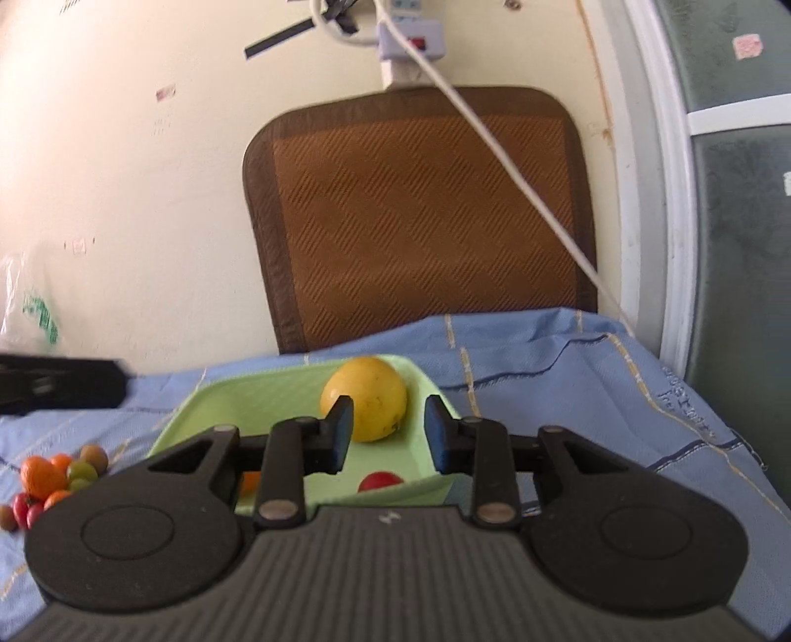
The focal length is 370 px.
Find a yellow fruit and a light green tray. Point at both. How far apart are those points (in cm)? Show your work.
Yellow fruit: at (369, 398), depth: about 23.3 cm
Light green tray: at (198, 400), depth: about 24.8 cm
Difference across the image: about 13.1 cm
Depth difference = 24.8 - 23.3 = 1.5 cm
Straight-line distance = sqrt(difference across the image^2 + depth difference^2) = sqrt(13.1^2 + 1.5^2) = 13.2 cm
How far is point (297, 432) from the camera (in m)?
0.091
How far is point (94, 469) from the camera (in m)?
0.203
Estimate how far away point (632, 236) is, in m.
0.360
